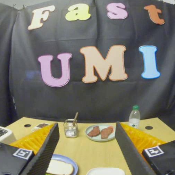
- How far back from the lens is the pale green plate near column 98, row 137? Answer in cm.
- about 60.4 centimeters
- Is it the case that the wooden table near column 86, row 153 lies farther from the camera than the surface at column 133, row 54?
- no
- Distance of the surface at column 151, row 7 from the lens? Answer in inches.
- about 25.7 inches
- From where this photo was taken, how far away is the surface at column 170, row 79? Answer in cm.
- about 72.2 centimeters
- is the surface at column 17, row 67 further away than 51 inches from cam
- no
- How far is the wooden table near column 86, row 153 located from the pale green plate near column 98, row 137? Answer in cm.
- about 15.8 centimeters
